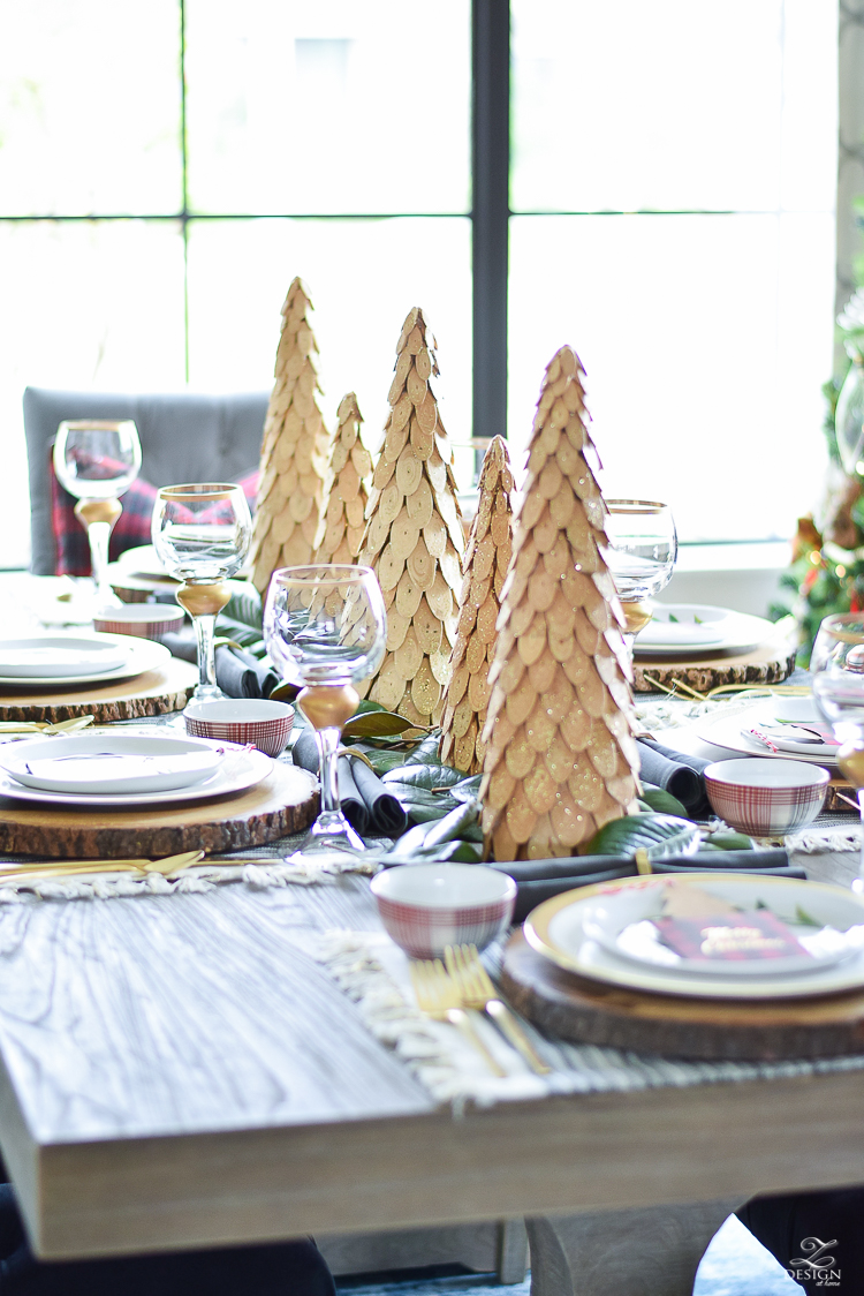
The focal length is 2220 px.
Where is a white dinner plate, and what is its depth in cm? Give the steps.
Position in the image: (651, 950)
Edges: (583, 927), (863, 948)
Size in pixels = √((863 - 583)² + (948 - 927)²) = 281 px
Physical size ≈ 18.6 cm
Distance from the camera = focal length · physical size / size in pixels = 2220 · 18.6 / 281 = 146.9 cm
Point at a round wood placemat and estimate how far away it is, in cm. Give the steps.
Position in the image: (715, 669)
Edges: (634, 676), (794, 662)
Size in pixels = √((794 - 634)² + (676 - 662)²) = 161 px
Physical size ≈ 17.7 cm
Distance from the camera = focal length · physical size / size in pixels = 2220 · 17.7 / 161 = 244.1 cm
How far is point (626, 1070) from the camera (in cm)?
137.3
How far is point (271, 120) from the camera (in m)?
5.403
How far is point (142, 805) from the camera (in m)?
1.847
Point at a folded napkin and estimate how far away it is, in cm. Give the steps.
Position in the image: (614, 868)
Edges: (490, 866), (801, 868)
Size in pixels = √((801 - 490)² + (868 - 866)²) = 311 px
Physical size ≈ 23.0 cm
Distance from the camera = focal length · physical size / size in pixels = 2220 · 23.0 / 311 = 164.2 cm
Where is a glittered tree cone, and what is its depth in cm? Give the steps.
Position in the image: (559, 654)
Edges: (554, 852), (566, 346)
Size in pixels = √((566 - 554)² + (852 - 346)²) = 506 px
Physical size ≈ 39.5 cm
Distance from the camera = focal length · physical size / size in pixels = 2220 · 39.5 / 506 = 173.3 cm
